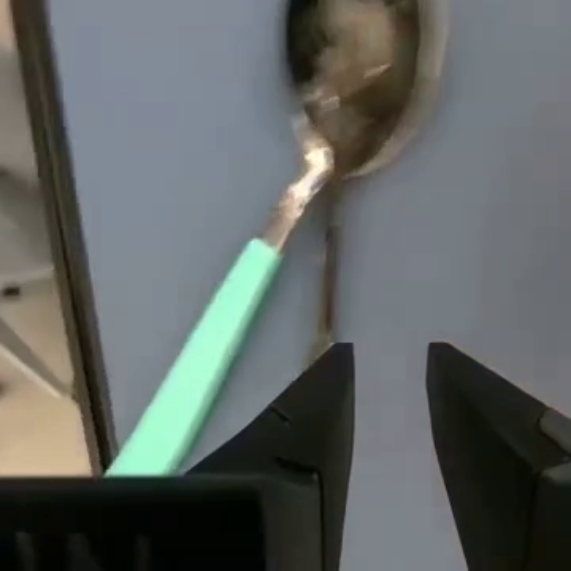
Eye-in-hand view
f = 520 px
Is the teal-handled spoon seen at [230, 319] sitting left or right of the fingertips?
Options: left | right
left
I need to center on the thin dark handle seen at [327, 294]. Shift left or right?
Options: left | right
left
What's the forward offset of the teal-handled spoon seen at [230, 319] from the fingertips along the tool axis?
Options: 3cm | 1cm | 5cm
5cm
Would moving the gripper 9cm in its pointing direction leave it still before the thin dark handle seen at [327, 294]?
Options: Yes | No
No
